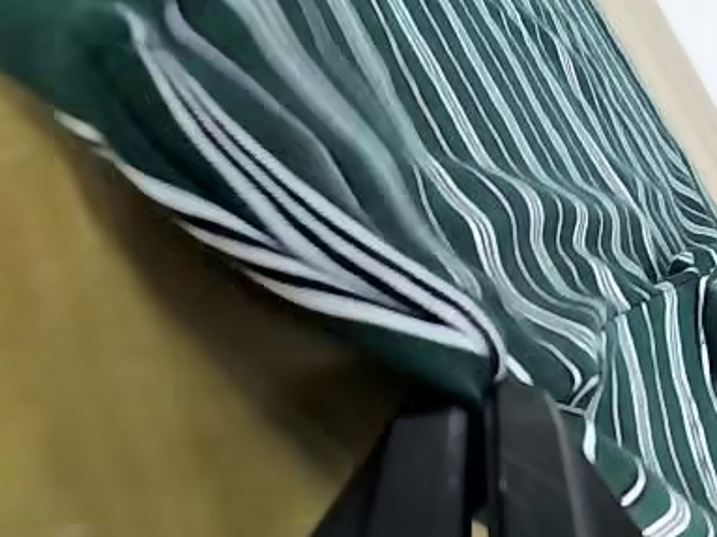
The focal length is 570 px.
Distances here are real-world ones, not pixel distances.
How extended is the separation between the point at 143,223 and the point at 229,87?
0.126 feet

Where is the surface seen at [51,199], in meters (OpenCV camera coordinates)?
(-0.054, -0.012, 0.111)

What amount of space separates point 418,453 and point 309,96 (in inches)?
4.39

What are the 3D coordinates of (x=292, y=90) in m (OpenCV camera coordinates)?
(-0.016, -0.044, 0.153)

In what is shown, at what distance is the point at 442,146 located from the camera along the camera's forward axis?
18.5cm

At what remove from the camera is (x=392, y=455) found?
6.8 centimetres

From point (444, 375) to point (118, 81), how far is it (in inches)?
3.31

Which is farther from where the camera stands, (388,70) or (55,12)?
(388,70)

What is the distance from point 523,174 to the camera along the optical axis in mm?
212

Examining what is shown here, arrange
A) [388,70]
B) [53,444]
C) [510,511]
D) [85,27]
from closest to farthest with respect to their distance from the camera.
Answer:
[510,511]
[53,444]
[85,27]
[388,70]

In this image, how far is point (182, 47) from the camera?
13.3 cm

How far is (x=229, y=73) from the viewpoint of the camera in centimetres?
13.7

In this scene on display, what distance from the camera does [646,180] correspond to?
31.4cm

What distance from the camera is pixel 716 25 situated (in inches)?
23.38

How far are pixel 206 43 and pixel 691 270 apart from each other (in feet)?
0.817

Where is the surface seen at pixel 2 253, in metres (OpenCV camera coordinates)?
(-0.058, -0.002, 0.103)

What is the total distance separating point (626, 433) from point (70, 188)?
0.164 meters

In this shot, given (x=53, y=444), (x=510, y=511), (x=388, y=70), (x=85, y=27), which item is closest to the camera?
(x=510, y=511)

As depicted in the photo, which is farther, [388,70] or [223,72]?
[388,70]

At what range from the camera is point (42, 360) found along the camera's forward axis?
0.311 ft

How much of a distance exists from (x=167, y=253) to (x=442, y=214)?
8.0 cm

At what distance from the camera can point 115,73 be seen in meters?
0.120

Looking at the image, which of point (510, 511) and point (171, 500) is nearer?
point (510, 511)
